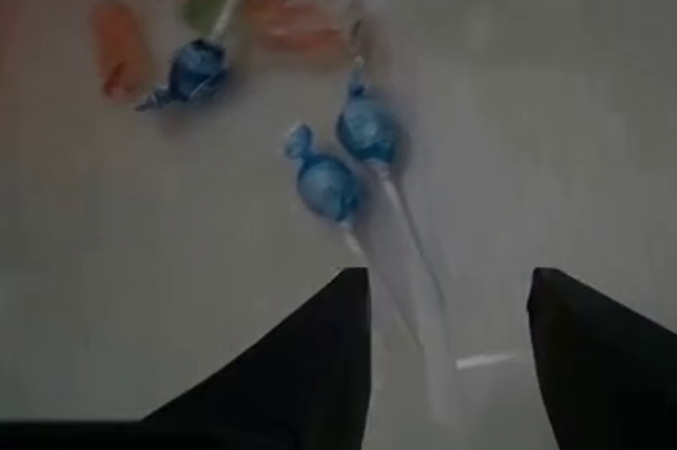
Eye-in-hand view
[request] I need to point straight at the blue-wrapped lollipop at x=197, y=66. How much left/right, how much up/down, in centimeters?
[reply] Roughly 9.2cm to the left and 1.1cm up.
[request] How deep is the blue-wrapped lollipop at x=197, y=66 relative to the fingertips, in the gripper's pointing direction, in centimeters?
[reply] Looks like 15.6cm.
